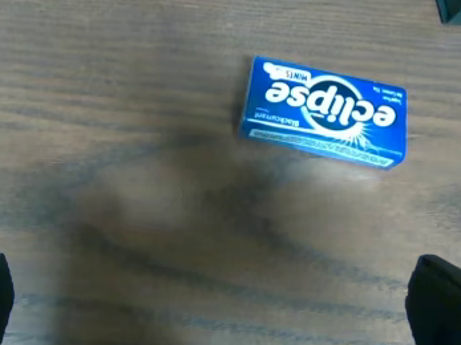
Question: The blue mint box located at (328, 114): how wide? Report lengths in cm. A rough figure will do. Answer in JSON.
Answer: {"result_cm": 4}

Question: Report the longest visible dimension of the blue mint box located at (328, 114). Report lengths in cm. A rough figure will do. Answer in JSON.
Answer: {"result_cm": 7}

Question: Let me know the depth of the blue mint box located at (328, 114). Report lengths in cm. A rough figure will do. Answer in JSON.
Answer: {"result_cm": 20}

